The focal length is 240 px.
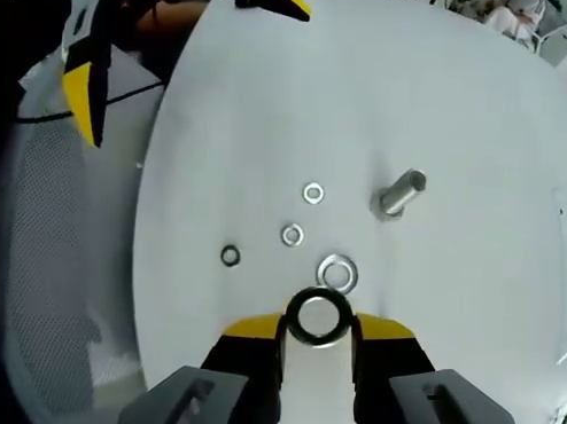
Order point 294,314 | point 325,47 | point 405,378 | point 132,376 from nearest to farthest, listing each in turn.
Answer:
point 405,378 → point 294,314 → point 132,376 → point 325,47

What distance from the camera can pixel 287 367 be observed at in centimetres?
18.0

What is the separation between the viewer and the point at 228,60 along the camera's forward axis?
0.268 metres

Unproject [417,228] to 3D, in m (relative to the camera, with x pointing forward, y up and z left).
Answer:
(0.202, -0.016, -0.123)

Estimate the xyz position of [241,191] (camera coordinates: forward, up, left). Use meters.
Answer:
(0.221, 0.018, 0.038)

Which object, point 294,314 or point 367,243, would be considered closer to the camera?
point 294,314

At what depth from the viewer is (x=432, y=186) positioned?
8.28 inches

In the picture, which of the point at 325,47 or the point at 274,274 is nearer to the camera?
the point at 274,274

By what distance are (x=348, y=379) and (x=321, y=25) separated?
439 millimetres

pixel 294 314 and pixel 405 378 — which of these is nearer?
pixel 405 378

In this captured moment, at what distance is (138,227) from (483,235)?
1.188 feet

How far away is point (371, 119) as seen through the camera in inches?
9.15

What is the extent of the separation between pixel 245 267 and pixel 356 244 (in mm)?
98

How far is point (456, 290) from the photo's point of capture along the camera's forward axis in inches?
7.21

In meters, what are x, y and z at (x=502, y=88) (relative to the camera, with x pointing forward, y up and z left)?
(0.243, 0.212, -0.361)

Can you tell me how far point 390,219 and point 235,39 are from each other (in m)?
0.314

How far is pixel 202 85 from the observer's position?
25.9 centimetres

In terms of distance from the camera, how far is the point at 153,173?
0.233 metres

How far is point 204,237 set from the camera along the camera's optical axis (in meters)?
0.212

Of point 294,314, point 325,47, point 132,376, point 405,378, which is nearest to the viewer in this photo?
point 405,378

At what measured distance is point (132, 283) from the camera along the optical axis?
21.5 cm

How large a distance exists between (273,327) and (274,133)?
0.190 m
